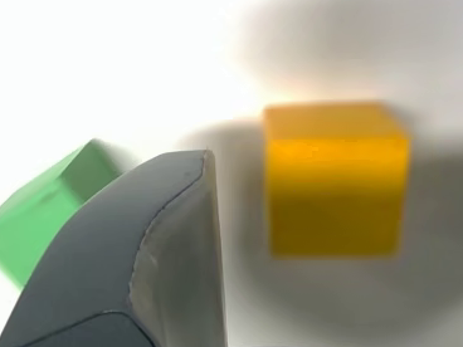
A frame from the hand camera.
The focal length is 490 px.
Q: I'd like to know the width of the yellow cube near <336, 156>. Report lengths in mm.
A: 40
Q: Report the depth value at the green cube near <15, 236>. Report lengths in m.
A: 0.159
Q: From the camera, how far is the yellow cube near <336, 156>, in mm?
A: 140
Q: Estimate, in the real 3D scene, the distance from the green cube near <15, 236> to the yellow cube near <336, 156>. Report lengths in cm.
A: 10.4
